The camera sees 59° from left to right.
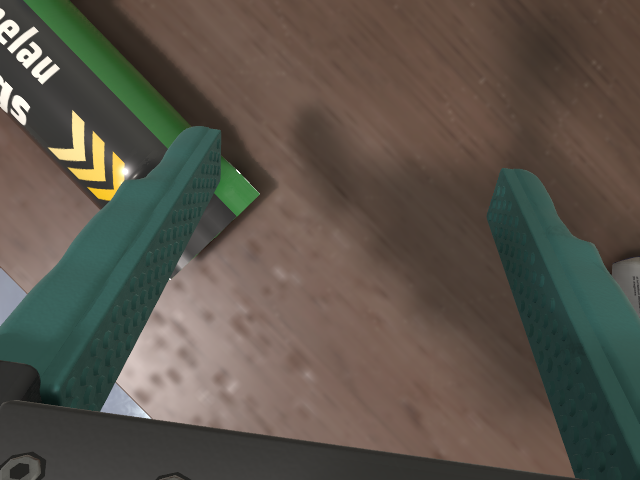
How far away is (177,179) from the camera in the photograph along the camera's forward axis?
13.4cm

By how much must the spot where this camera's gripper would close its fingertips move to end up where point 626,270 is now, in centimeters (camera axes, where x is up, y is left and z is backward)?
(-3.3, -12.6, -8.5)

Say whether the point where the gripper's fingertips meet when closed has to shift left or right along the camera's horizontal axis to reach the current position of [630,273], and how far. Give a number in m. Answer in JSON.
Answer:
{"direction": "right", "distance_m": 0.127}

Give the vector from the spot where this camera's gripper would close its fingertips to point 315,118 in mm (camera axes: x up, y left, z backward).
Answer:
(37, 13, -93)

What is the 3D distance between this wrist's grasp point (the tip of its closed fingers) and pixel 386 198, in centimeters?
9.7

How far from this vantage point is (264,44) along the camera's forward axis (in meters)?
0.258

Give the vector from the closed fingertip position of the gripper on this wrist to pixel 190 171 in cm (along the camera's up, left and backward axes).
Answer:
(-0.3, 4.3, 2.9)

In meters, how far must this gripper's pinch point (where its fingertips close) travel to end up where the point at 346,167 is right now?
0.095

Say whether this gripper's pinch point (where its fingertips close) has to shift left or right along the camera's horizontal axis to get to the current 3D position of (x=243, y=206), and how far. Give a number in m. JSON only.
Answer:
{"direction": "left", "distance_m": 0.043}

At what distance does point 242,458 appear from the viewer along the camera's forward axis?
0.060 meters

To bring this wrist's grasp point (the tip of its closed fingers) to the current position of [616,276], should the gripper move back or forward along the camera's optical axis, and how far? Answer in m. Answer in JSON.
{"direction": "forward", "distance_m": 0.094}

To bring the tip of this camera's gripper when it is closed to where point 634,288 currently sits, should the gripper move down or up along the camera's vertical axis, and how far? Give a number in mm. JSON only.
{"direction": "down", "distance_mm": 41}

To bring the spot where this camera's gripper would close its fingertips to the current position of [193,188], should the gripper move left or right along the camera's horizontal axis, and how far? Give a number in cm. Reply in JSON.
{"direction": "left", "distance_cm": 4.2}

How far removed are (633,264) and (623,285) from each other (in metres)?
0.014

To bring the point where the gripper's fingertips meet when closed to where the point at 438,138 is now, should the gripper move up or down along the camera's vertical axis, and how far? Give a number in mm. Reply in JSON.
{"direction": "up", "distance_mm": 28}

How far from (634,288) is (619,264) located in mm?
15

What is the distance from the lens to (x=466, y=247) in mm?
263

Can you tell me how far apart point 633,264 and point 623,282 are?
1.3cm

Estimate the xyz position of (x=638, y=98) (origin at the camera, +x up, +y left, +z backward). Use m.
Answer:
(0.067, -0.151, -0.266)

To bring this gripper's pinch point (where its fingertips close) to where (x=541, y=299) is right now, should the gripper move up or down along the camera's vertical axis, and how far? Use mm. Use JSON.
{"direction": "down", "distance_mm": 32}
